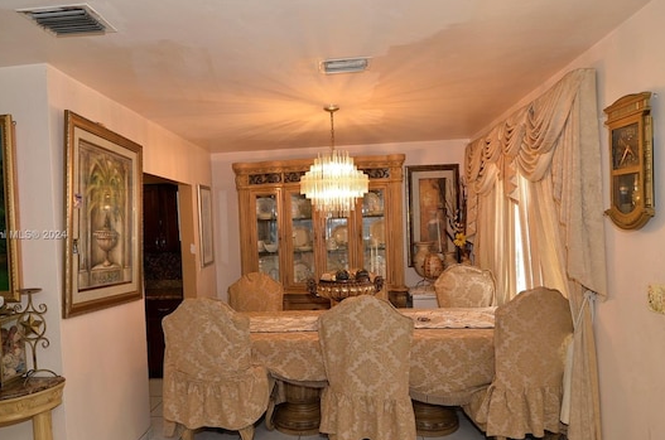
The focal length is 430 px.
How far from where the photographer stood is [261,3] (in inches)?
69.5

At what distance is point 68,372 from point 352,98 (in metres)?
2.52

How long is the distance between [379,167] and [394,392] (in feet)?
8.83

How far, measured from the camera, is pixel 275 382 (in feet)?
10.3

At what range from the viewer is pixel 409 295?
14.9 feet

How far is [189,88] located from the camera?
2709mm

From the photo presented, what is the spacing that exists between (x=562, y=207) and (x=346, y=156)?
1631 millimetres

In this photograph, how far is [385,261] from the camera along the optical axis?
4.69 metres

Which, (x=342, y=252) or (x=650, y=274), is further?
(x=342, y=252)

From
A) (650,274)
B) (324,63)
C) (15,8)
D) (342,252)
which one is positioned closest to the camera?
(15,8)

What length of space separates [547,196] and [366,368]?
1.58 m

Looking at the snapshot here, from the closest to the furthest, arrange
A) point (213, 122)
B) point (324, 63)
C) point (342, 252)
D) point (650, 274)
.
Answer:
1. point (650, 274)
2. point (324, 63)
3. point (213, 122)
4. point (342, 252)

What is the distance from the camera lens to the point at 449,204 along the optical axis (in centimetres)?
488

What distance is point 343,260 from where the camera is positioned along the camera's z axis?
15.7 ft

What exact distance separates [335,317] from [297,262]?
2314mm

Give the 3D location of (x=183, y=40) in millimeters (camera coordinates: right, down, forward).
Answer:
(-719, -861, 2048)

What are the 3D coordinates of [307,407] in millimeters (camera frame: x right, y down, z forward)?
(-196, 1440, 3204)

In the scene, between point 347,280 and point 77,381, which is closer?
point 77,381

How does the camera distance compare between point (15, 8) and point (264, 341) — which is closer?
point (15, 8)

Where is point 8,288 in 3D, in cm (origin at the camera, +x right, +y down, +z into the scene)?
(-177, 37, 222)

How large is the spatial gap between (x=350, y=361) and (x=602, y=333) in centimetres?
139

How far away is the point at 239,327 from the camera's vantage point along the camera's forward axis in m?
2.61

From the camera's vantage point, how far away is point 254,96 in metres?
2.94
